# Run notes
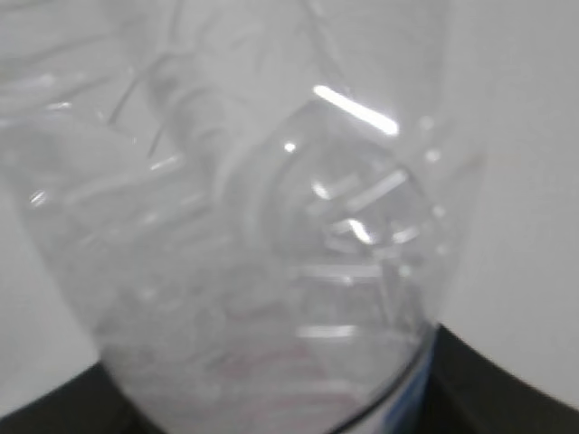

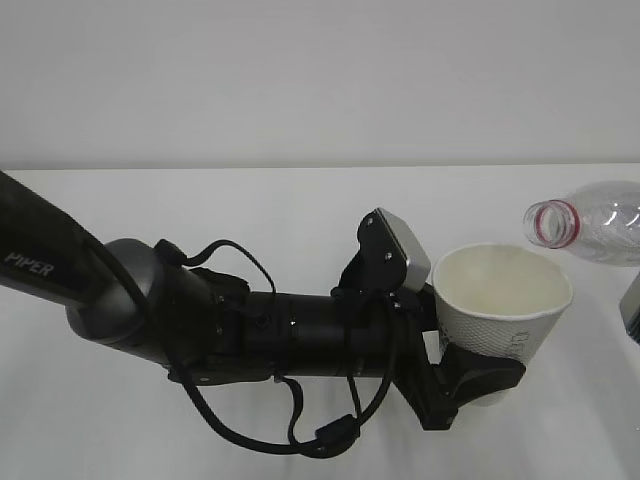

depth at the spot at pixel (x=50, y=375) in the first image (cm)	24.5
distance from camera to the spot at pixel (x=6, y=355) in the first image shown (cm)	22.4
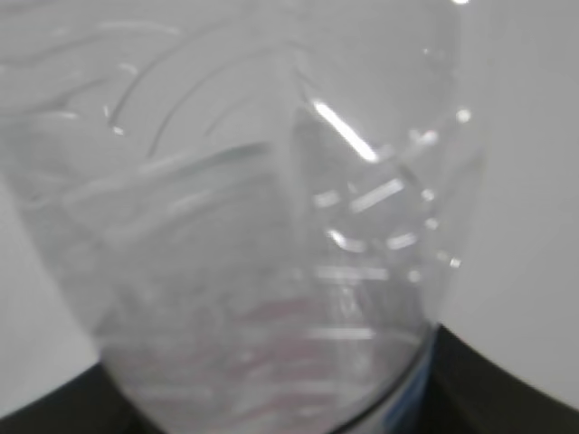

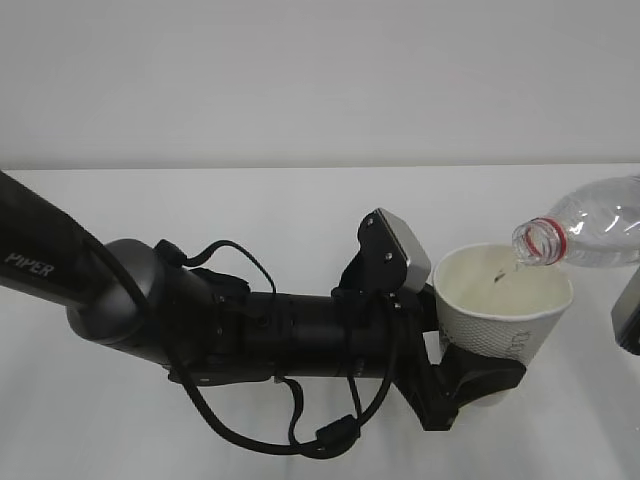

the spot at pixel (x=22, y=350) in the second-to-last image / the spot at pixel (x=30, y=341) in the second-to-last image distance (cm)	0.6
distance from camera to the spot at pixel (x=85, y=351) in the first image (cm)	27.1
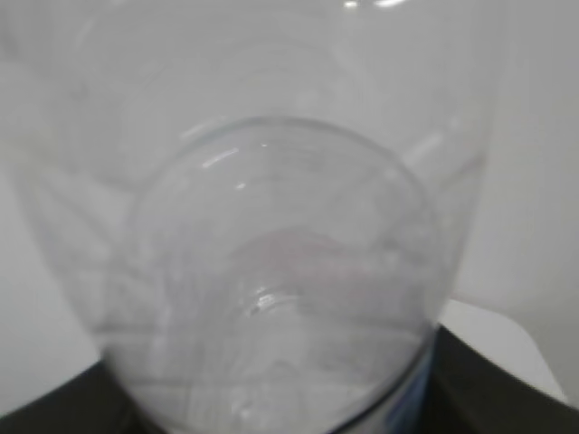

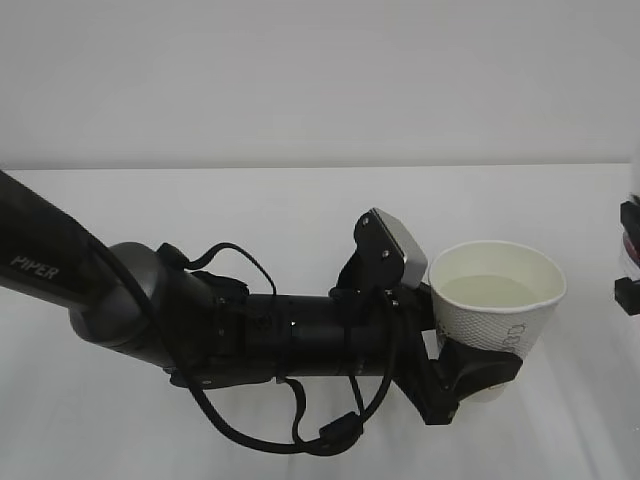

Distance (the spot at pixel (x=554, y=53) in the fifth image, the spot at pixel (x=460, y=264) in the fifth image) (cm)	22.2
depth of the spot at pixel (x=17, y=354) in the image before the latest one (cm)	27.4
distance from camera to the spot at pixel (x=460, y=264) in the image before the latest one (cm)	48.1
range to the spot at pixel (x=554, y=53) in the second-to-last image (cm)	38.5
